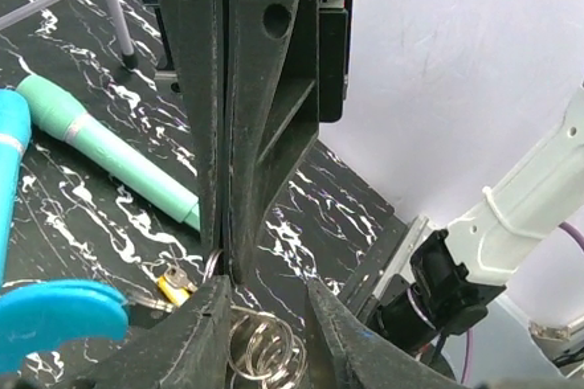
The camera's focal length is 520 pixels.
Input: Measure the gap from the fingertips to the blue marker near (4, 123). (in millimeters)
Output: 380
